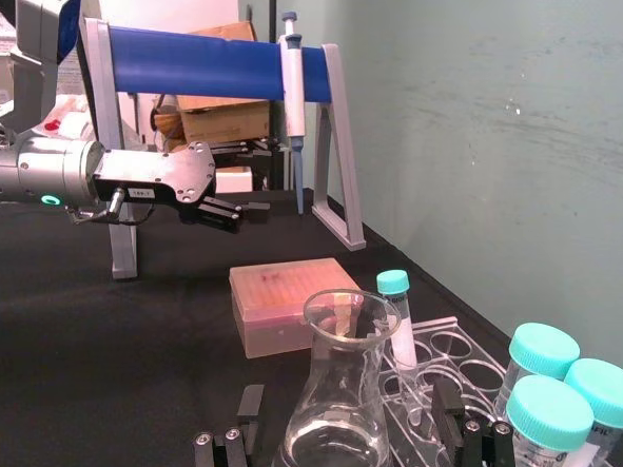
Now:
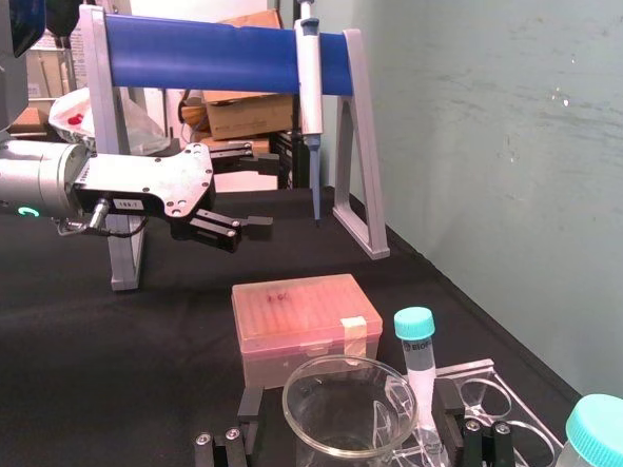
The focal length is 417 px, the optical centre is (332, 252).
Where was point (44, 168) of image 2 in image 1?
[68, 160]
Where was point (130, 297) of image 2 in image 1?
[131, 284]
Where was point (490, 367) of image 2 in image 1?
[455, 323]
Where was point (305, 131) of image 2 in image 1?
[289, 134]
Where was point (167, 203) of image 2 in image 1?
[177, 191]
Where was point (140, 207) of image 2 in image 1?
[152, 195]
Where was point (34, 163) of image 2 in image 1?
[58, 157]
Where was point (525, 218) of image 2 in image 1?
[486, 215]
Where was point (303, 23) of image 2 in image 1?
[287, 38]
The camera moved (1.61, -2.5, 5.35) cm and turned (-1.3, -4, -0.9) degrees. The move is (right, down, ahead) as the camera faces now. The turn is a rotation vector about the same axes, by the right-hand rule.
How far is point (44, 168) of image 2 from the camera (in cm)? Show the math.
Same point in image 1: (68, 160)
Lens distortion: small
Without the rotation = (68, 160) rotated by (1.3, 4, 0.9) degrees = (107, 150)
Parallax in x = 107 - 44 = 63 px
Pixels from centre = 107 - 332 = -225 px
Depth = (focal length × move right - pixels from centre × move ahead) / parallax = (417 × 1.61 - (-225) × 5.35) / 63 = (671.37 - (-1203.75)) / 63 = 1875.12 / 63 = 29.8 cm
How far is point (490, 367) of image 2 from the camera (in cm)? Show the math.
Same point in image 1: (455, 323)
Lens distortion: small
Without the rotation = (455, 323) rotated by (1.3, 4, 0.9) degrees = (486, 317)
Parallax in y = 317 - 367 = -50 px
Pixels from centre = 317 - 252 = 65 px
Depth = (focal length × move down - pixels from centre × move ahead) / parallax = (417 × (-2.5) - 65 × 5.35) / (-50) = (-1042.5 - 347.75) / (-50) = -1390.25 / (-50) = 27.8 cm
